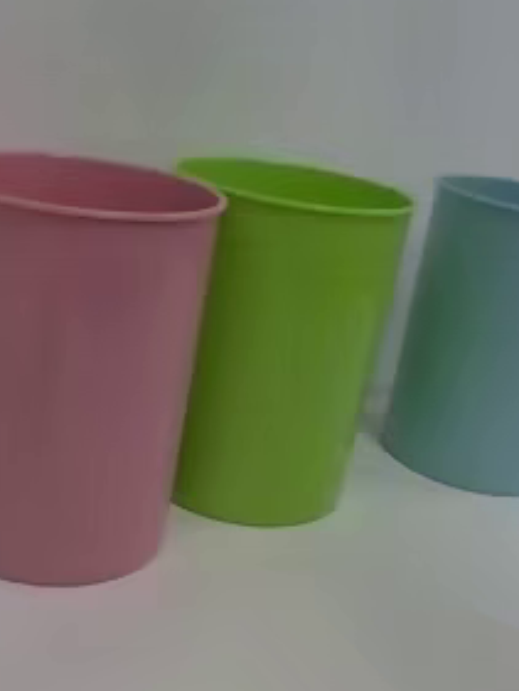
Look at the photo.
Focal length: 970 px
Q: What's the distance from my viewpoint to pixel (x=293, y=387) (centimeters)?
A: about 62.7 centimeters
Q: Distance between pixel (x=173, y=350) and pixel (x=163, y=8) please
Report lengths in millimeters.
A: about 250 millimeters
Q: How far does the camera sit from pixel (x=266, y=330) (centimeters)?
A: about 61.1 centimeters
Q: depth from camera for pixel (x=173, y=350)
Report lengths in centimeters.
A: about 53.8 centimeters
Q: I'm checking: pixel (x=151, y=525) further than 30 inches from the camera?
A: no
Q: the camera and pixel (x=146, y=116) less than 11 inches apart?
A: no
